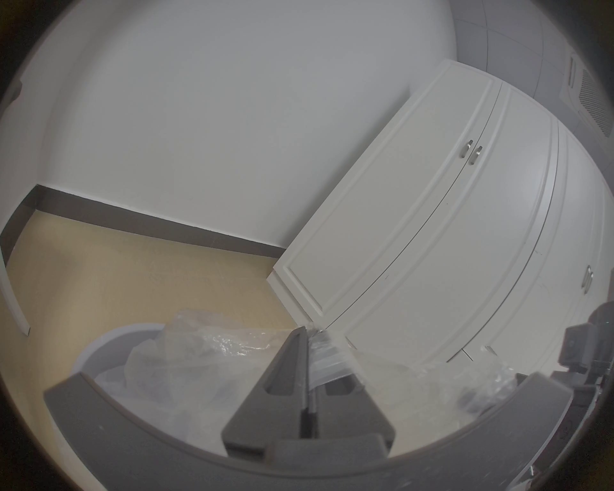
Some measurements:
point (276, 323) z distance from camera - 65.3 centimeters
more distant: point (349, 277) or point (424, 266) - Point (349, 277)
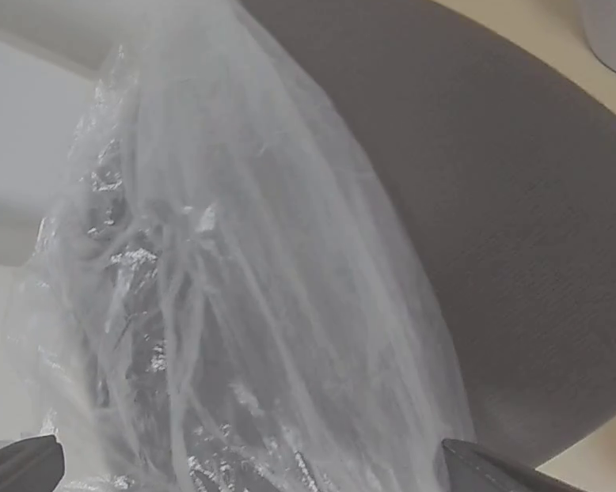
point (302, 1) z distance from camera - 23.2 centimeters
more distant: point (572, 365) or point (21, 118) - Point (21, 118)
